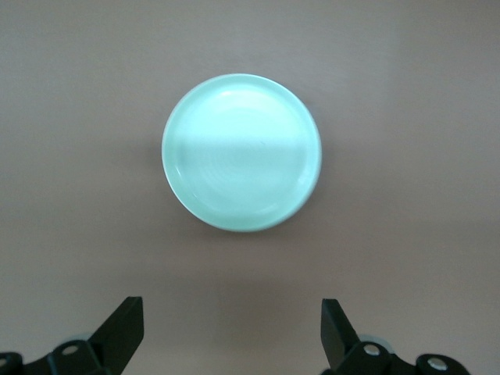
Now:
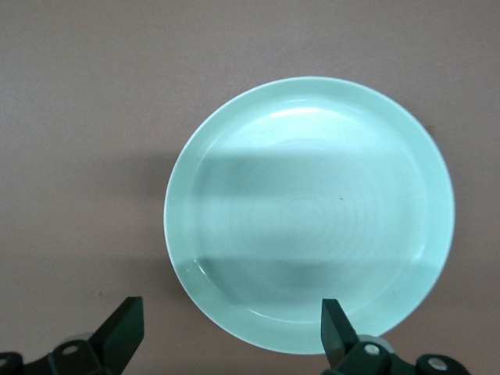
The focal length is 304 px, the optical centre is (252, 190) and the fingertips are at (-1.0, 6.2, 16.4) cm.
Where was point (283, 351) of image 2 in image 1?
[243, 229]
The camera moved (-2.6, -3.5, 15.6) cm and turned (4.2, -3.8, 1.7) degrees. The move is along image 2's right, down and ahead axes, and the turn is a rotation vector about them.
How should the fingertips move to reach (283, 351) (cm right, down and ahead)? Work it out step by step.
Match in image 1: (243, 229)
Lens distortion: small
Without the rotation = (243, 229) rotated by (-4.2, 3.8, -1.7) degrees = (265, 252)
Shift in y = 252 - 351 = -99 px
Pixels from centre = 252 - 190 = 62 px
Depth = (focal length * move down - pixels from centre * move ahead) / shift = (304 * (-3.5) - 62 * 15.6) / (-99) = (-1064 - 967.2) / (-99) = -2031.2 / (-99) = 20.5 cm
Right of the camera = (x - centre x) * depth / focal length = (283 - 252) * 20.5 / 304 = 2.1 cm
Down from the camera = (y - centre y) * depth / focal length = (351 - 190) * 20.5 / 304 = 10.9 cm
Offset = (right, down, depth) - fingertips = (2.1, 10.9, 20.5) - (-1.0, 6.2, 16.4) = (3.1, 4.7, 4.1) cm
Is that point where the fingertips would close? no
